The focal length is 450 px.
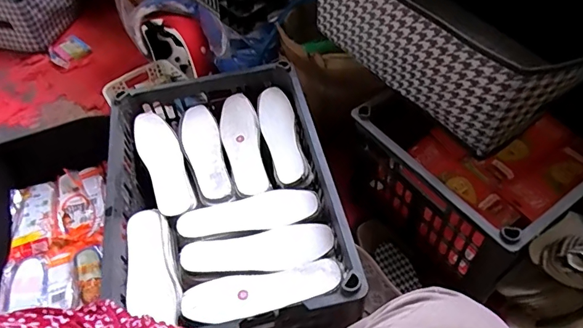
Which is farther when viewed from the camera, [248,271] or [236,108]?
[236,108]

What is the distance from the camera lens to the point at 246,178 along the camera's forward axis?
774 mm

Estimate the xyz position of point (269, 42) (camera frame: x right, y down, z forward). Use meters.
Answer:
(-0.048, -0.267, 0.989)

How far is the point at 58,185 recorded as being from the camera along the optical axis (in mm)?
1010

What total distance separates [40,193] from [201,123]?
1.444 ft

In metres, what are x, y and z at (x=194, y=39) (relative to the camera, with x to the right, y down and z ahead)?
(-0.244, -0.312, 1.128)

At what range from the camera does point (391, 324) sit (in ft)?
1.386

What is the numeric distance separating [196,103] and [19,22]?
0.919m

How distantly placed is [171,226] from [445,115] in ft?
1.549

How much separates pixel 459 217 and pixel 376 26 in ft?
1.081

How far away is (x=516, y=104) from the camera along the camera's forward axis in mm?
617

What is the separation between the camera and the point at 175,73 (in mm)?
1209

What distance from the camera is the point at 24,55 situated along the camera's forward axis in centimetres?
145.6

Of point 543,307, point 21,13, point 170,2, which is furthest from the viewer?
point 21,13

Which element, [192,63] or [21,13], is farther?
[21,13]

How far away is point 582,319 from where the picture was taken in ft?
2.422

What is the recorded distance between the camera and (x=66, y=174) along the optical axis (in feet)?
3.323

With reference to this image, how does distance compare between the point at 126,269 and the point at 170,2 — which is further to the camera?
the point at 170,2

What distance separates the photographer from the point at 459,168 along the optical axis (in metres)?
0.929

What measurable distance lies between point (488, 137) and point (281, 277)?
0.372 meters

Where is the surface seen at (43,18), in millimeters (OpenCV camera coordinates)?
(-754, -441, 1364)

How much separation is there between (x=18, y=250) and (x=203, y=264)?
48.0 centimetres

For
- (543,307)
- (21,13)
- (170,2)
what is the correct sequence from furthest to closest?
(21,13) → (170,2) → (543,307)
